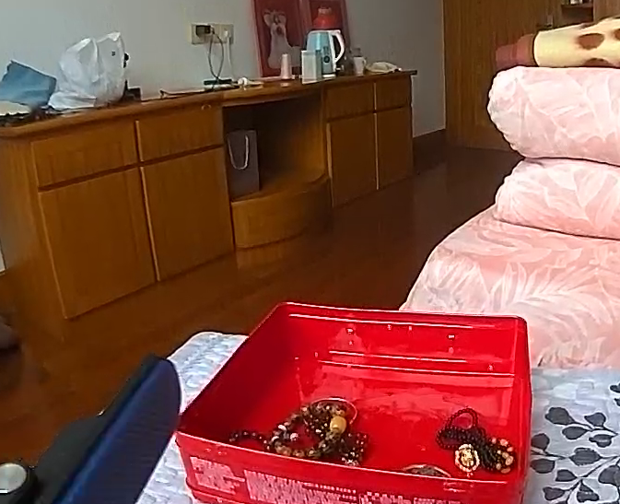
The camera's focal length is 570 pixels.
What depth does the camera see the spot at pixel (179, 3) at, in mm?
It's 2259 mm away.
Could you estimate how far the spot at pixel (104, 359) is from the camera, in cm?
Somewhere near 152.9 cm.
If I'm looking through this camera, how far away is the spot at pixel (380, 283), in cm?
Its depth is about 191.3 cm.
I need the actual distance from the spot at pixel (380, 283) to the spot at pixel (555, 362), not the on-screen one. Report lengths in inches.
Roughly 43.9 in in a straight line.
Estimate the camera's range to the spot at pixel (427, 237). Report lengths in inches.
Roughly 90.2 in from the viewpoint.
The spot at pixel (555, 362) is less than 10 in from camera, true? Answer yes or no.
No
